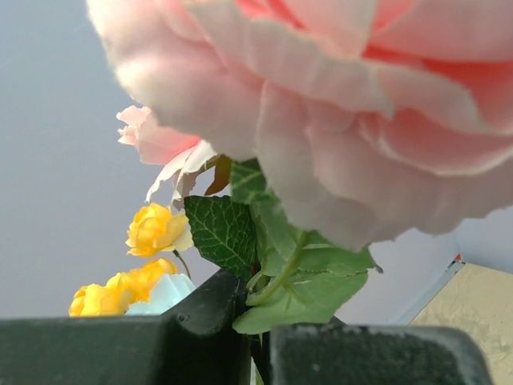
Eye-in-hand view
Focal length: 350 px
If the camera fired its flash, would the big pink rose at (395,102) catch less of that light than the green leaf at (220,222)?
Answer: no
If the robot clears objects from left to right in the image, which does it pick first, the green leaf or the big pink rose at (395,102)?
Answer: the green leaf
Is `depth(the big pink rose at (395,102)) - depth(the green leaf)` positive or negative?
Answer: negative
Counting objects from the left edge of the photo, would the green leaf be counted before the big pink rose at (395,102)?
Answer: yes
